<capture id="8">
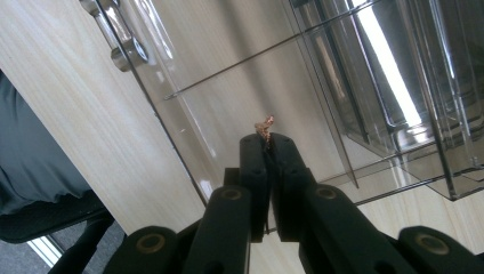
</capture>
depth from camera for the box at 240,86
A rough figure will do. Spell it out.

nineteen centimetres

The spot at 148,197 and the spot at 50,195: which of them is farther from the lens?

the spot at 50,195

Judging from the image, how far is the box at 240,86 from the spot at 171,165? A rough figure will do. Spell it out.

nine centimetres

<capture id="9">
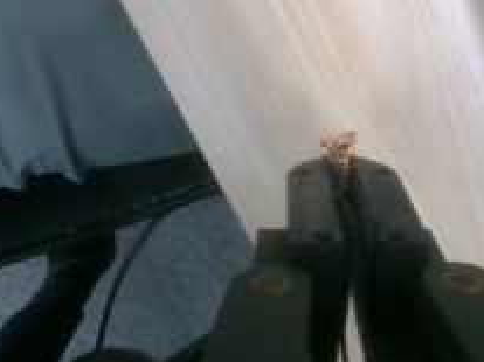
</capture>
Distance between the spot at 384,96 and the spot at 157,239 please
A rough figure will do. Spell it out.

seventy-six centimetres

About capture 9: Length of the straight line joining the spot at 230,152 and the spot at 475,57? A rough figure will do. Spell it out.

eight centimetres

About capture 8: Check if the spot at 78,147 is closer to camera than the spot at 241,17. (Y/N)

N

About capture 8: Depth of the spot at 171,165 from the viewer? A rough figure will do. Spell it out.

twenty-one centimetres

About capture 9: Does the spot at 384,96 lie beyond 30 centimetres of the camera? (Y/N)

N

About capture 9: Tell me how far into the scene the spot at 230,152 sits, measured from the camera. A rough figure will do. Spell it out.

seventeen centimetres

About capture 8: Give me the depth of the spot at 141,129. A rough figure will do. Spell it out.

twenty centimetres

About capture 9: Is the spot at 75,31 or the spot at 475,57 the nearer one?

the spot at 475,57

